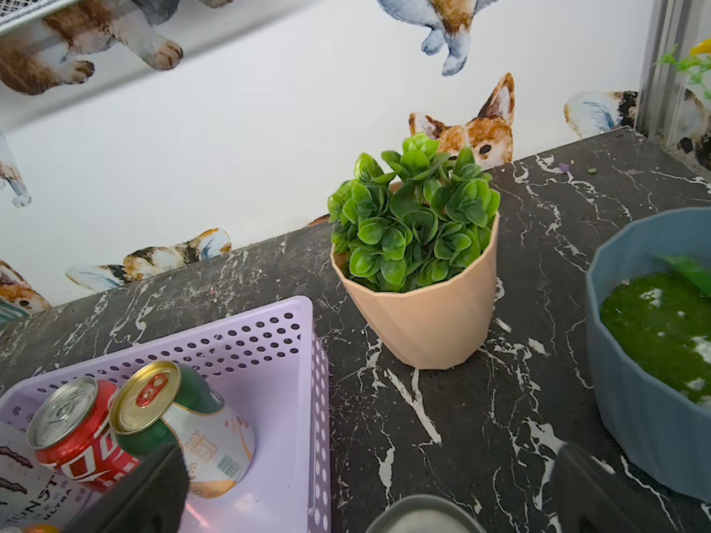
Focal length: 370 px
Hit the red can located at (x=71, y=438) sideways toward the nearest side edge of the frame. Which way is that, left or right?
Left.
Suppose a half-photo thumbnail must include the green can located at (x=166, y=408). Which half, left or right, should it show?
Left.
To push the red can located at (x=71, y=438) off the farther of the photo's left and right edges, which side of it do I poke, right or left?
Left.
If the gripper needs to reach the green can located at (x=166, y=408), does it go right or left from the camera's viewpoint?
Left.
